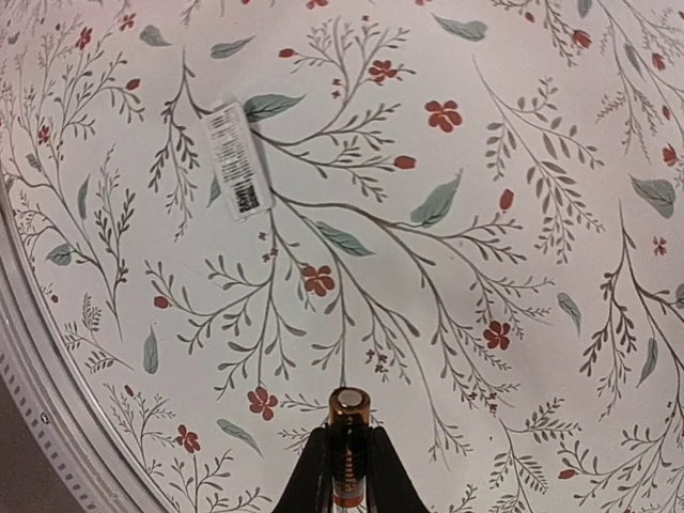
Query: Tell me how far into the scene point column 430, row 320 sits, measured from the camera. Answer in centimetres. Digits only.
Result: 16.1
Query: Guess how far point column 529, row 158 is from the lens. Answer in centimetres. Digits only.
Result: 14.9
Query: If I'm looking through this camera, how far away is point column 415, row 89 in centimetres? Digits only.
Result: 15.6
